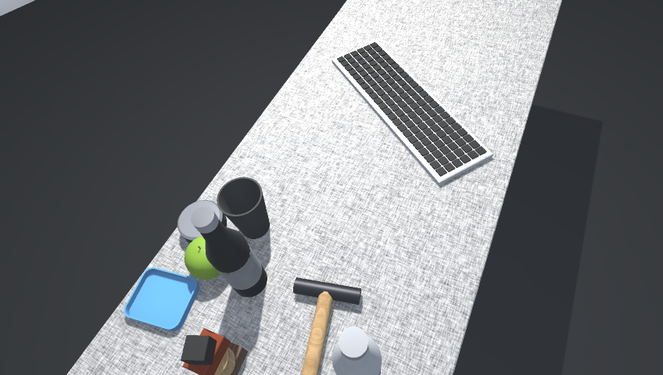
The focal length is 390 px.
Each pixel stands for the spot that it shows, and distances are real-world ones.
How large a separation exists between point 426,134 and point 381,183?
14.5 cm

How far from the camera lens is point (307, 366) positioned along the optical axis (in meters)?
0.58

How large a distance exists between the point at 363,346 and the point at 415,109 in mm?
581

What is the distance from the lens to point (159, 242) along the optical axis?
1.60 metres

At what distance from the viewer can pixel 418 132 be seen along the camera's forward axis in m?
0.82

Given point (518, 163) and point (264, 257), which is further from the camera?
point (518, 163)

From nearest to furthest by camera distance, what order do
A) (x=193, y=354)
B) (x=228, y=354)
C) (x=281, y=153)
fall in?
(x=193, y=354) < (x=228, y=354) < (x=281, y=153)

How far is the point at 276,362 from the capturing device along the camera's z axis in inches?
23.97

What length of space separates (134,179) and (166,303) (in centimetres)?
130.3

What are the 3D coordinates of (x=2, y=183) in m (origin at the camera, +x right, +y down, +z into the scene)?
(-1.552, -0.017, 1.851)

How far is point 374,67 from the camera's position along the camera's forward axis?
0.94 m

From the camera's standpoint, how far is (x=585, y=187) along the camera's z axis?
156.5 centimetres

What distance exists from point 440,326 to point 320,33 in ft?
6.57

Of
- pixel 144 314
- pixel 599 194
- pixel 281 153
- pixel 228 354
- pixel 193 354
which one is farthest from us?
pixel 599 194

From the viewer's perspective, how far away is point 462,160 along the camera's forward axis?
76.5cm

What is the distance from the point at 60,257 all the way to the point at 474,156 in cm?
165.7

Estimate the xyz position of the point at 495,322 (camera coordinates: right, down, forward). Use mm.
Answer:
(550, 453, 1317)

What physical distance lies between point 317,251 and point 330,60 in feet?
1.71

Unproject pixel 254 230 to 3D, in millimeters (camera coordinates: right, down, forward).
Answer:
(-137, 76, 695)

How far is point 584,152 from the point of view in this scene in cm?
165.5

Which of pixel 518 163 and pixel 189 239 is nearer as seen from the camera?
pixel 189 239

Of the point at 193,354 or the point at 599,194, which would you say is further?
the point at 599,194

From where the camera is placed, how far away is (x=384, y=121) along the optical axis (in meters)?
0.85
